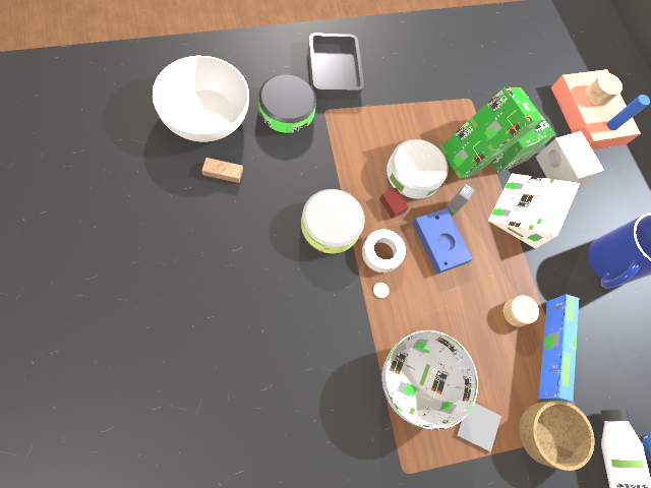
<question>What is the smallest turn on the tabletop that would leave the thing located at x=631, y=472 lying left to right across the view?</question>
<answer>89 deg</answer>
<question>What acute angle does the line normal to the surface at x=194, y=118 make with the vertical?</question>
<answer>0 deg</answer>
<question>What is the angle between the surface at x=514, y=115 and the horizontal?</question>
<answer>64 deg</answer>
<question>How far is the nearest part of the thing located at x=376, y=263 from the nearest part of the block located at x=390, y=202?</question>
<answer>2.7 cm</answer>
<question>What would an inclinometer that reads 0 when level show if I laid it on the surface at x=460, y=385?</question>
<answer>69 deg</answer>
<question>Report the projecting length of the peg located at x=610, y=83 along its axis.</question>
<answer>3.0 cm</answer>
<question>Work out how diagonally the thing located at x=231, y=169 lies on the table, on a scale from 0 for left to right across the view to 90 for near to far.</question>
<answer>10 deg</answer>
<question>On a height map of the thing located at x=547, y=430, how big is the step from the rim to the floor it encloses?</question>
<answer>3.0 cm</answer>
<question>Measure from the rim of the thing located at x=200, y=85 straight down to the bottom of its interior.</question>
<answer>4.5 cm</answer>
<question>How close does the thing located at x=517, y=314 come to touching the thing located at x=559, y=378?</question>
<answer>2.3 cm</answer>
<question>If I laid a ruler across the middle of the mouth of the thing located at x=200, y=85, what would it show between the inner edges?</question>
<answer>12.6 cm</answer>
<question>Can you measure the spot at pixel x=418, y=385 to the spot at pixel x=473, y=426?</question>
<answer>8.4 cm</answer>
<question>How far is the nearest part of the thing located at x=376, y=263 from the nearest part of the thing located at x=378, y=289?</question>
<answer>1.4 cm</answer>
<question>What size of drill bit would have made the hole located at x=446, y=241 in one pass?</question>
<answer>2.6 cm</answer>
